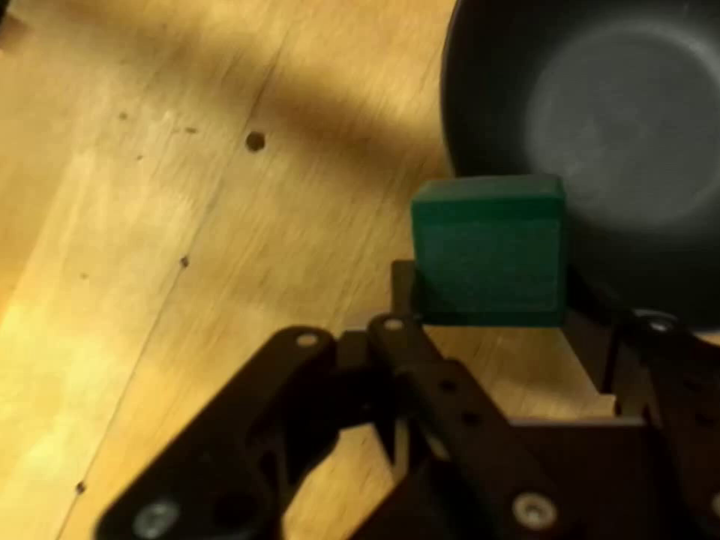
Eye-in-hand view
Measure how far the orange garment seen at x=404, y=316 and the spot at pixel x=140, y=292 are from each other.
Orange garment not found

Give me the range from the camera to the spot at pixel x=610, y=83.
240 millimeters

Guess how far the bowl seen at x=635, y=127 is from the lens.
239 millimeters

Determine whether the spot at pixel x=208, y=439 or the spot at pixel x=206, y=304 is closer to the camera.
The spot at pixel x=208, y=439

